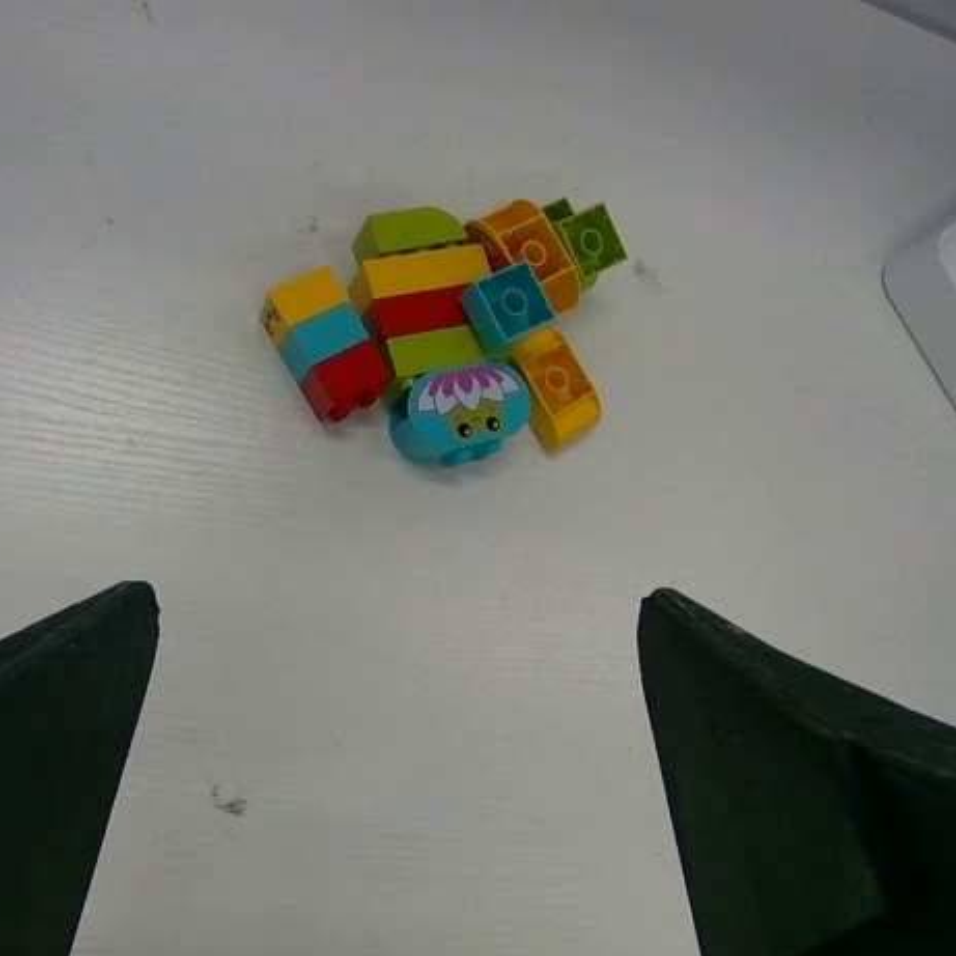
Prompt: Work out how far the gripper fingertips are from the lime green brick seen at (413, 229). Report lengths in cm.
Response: Close to 27 cm.

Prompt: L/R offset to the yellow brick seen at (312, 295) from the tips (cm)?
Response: Roughly 4 cm to the left.

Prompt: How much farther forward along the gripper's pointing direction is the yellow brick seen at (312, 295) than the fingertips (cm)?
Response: Around 22 cm forward.

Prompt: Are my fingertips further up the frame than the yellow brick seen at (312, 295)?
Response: No.

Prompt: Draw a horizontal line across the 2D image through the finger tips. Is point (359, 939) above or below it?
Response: In the 2D image, point (359, 939) is below the finger tips.

